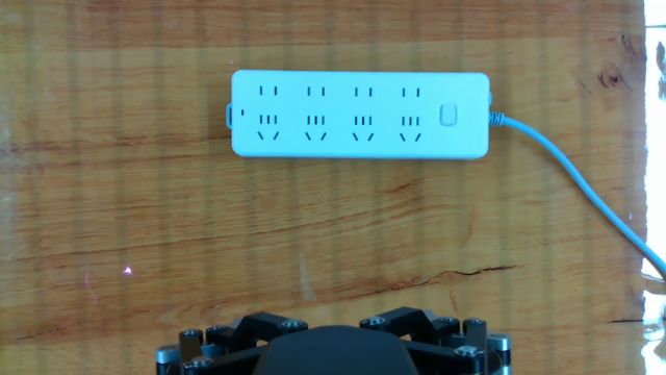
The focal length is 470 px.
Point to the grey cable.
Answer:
(583,178)

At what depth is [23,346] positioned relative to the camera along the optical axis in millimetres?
432

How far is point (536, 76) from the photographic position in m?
0.440

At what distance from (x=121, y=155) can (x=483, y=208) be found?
0.339 m

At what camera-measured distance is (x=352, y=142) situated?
16.11 inches

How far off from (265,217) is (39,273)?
0.213 metres

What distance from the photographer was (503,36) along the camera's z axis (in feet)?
1.438

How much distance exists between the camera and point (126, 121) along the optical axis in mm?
432

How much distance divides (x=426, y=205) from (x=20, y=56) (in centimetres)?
39.7

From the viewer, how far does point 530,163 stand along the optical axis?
1.448 ft

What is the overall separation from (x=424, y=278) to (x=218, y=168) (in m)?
0.218

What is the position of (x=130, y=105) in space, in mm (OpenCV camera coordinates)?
(-189, -81, 432)

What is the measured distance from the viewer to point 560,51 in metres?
0.440

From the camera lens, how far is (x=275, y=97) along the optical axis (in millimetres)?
407

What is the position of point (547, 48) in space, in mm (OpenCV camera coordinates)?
(196, -136, 439)
